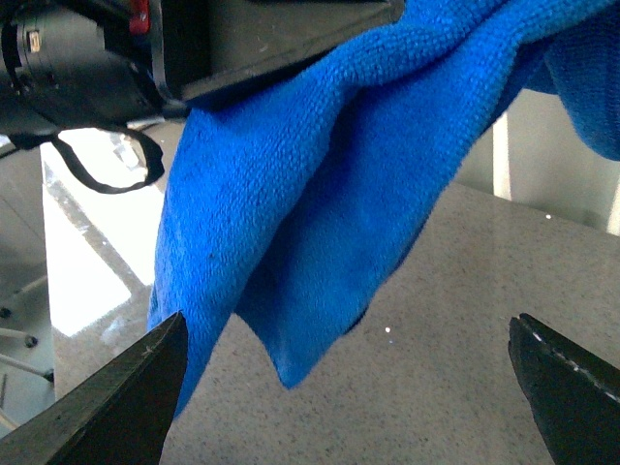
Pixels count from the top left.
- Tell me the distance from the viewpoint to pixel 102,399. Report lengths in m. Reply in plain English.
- Depth: 0.067 meters.
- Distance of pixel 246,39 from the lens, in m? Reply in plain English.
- Roughly 0.130 meters from the viewpoint.
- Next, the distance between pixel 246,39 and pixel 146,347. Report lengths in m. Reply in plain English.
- About 0.103 meters apart.
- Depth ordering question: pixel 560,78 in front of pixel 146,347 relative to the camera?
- No
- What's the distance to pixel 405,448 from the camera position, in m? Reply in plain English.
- About 0.339 meters.
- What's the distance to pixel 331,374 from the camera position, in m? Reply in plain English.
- That's 0.419 meters.
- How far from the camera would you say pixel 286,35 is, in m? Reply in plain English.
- Roughly 0.122 meters.
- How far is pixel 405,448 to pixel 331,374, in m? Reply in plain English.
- Approximately 0.107 meters.
